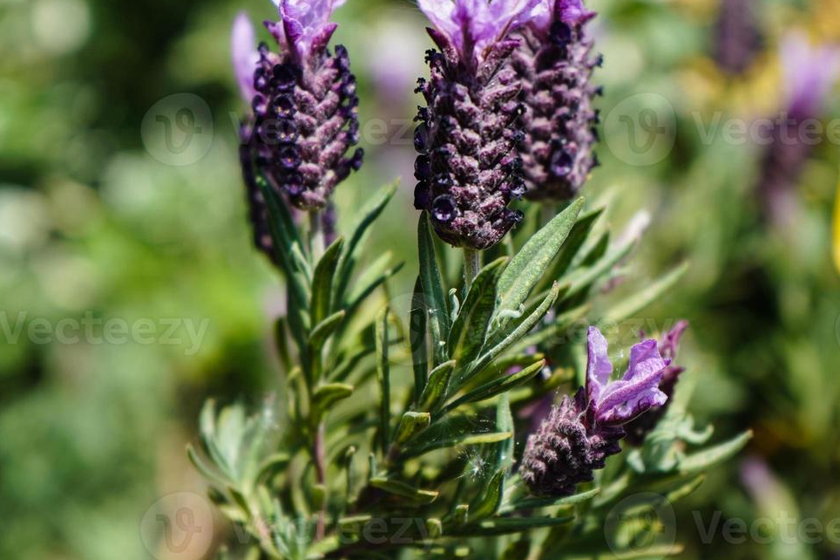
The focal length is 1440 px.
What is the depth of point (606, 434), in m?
0.176
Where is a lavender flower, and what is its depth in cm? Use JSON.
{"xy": [466, 77], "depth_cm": 17.5}
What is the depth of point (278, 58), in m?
0.190
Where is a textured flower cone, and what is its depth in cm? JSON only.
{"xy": [469, 147], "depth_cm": 17.3}
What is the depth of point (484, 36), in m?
0.172
